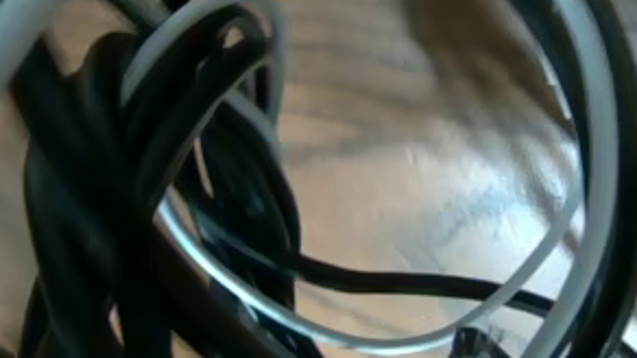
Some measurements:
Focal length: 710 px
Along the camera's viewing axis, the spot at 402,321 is 23.2 cm out.
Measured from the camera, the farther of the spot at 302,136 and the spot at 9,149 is the spot at 9,149.
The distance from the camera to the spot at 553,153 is 17.4 cm.
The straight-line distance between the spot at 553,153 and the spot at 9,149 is 25.1 cm.
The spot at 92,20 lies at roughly 24.6 cm from the camera.
